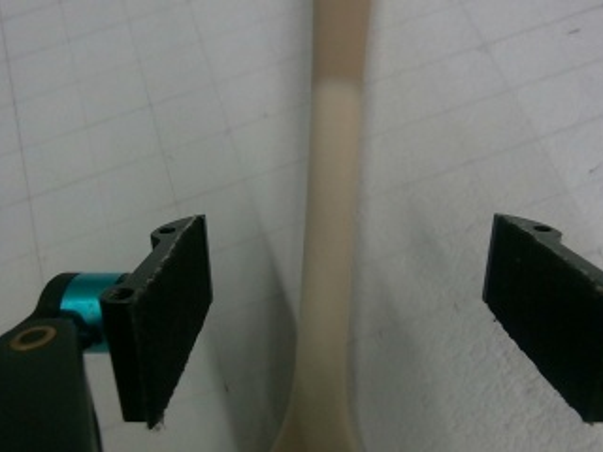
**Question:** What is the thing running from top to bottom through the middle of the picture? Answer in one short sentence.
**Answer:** It is a long, pale tan handle that looks wooden.

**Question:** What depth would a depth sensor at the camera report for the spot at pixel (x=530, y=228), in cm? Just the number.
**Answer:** 8.3

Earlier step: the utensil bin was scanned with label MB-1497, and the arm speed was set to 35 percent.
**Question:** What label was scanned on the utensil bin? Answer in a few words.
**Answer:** Label MB-1497

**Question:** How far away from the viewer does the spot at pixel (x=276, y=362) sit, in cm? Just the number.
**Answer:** 11.9

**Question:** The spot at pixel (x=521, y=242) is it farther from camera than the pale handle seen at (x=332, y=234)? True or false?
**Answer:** False.

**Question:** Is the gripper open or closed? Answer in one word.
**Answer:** Open

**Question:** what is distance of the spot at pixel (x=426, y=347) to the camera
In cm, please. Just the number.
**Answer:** 11.7

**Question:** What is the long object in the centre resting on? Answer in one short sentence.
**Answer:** It is resting on a white surface marked with thin grid lines.

